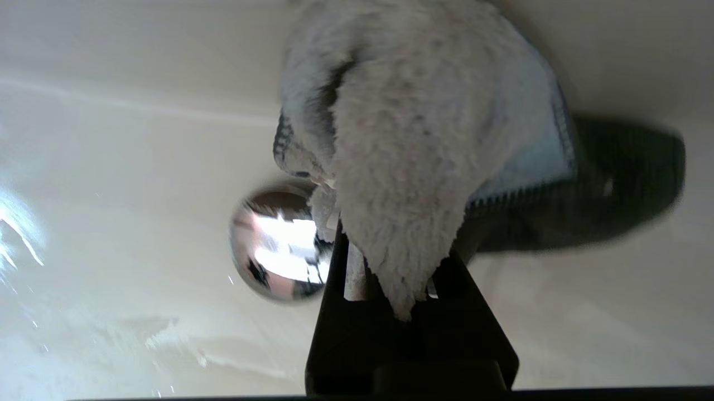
Question: What's the distance from my viewpoint to the surface at x=104, y=184?
Answer: The distance from the camera to the surface at x=104, y=184 is 9.1 inches.

Question: The surface at x=104, y=184 from the surface at x=156, y=179, distance?
Answer: The distance separating the surface at x=104, y=184 and the surface at x=156, y=179 is roughly 1.4 inches.

Question: Estimate the camera's range to the surface at x=36, y=77.
Answer: In camera coordinates, the surface at x=36, y=77 has a depth of 9.0 inches.

Question: What's the as-the-crow-flies distance from the surface at x=52, y=268 to the surface at x=226, y=164?
Answer: Between the surface at x=52, y=268 and the surface at x=226, y=164, the distance is 5.8 inches.

Question: The surface at x=149, y=151 is how far from the surface at x=20, y=64?
Answer: Measured in 3D, the distance from the surface at x=20, y=64 to the surface at x=149, y=151 is 4.1 inches.

Question: What's the depth of the surface at x=52, y=268 in this frame?
Answer: From the lens, the surface at x=52, y=268 is about 9.6 inches away.

